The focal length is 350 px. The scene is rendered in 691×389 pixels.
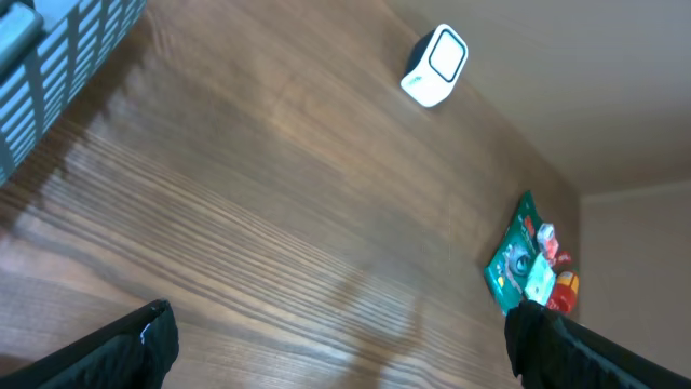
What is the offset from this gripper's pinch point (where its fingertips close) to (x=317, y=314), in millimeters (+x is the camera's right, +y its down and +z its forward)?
(-38, 131, 389)

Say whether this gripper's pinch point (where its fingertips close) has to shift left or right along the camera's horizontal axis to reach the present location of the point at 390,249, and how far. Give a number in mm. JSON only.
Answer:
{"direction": "right", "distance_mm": 74}

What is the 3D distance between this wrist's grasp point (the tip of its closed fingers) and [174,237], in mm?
358

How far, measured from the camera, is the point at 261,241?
456mm

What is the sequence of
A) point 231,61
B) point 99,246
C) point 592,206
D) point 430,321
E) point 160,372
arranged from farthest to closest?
1. point 592,206
2. point 430,321
3. point 231,61
4. point 99,246
5. point 160,372

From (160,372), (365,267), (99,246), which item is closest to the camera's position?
(160,372)

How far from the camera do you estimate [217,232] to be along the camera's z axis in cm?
42.5

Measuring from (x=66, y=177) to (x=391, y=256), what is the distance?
1.451ft

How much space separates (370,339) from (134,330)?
1.622 feet

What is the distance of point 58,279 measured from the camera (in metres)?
0.33

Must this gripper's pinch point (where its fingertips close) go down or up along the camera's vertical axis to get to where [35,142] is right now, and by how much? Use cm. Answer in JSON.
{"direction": "up", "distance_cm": 8.0}

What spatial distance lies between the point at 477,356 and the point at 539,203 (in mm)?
457

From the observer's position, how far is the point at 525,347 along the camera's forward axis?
0.09 metres

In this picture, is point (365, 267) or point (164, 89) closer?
point (164, 89)

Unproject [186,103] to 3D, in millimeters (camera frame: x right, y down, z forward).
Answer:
(-198, -114, 431)

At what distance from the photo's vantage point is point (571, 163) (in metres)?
0.96

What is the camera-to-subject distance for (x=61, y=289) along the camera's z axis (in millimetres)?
331

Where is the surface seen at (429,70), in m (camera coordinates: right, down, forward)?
(0.150, -0.226, 0.633)

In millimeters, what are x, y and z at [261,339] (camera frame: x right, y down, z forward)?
(-105, 179, 433)

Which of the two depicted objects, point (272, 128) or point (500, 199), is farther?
point (500, 199)

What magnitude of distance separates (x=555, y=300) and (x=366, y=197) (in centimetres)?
57.9

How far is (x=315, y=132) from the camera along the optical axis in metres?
0.54

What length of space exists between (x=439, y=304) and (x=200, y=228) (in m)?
0.43

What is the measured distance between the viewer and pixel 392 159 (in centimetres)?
62.3

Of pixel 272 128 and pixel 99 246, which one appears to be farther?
pixel 272 128

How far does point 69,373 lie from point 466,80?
0.87 meters

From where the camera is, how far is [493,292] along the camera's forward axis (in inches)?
28.31
